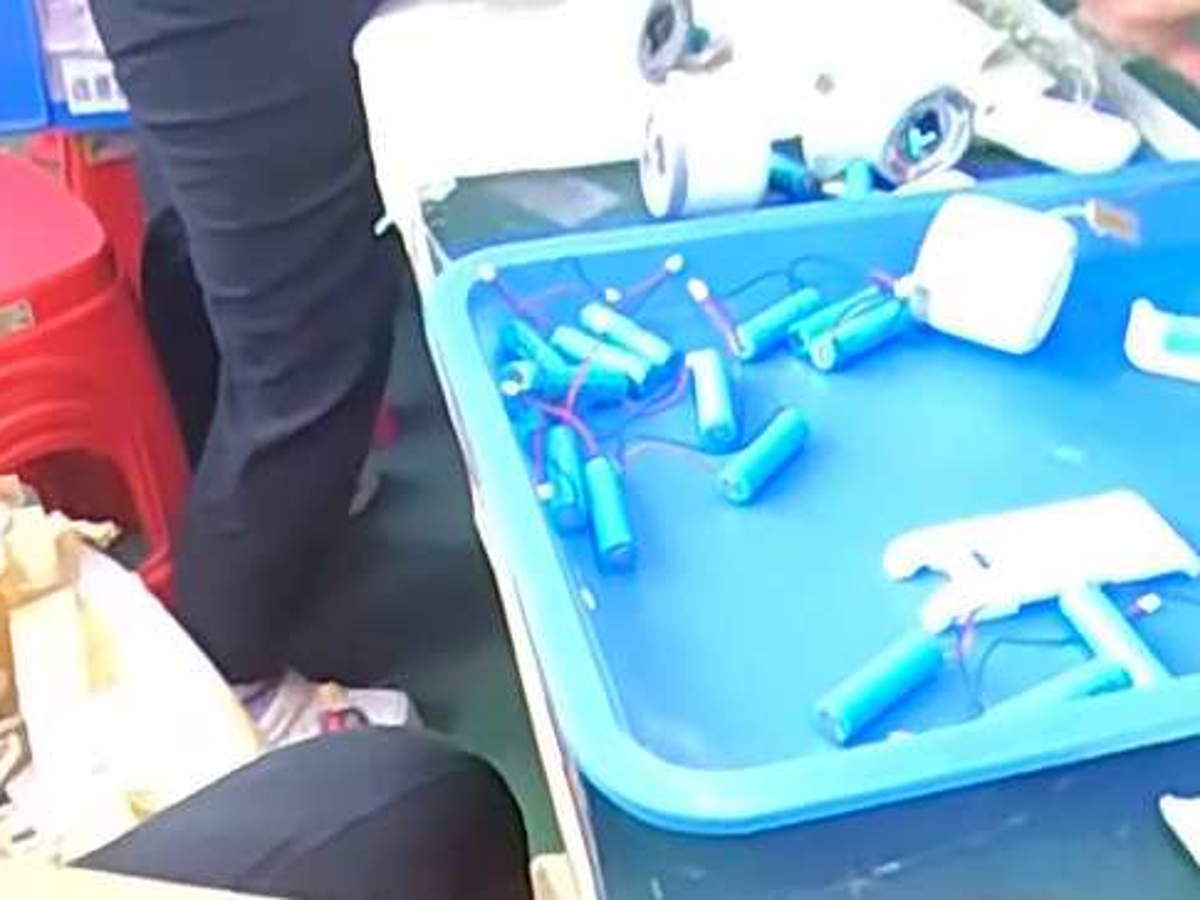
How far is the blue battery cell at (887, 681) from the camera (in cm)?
48.3
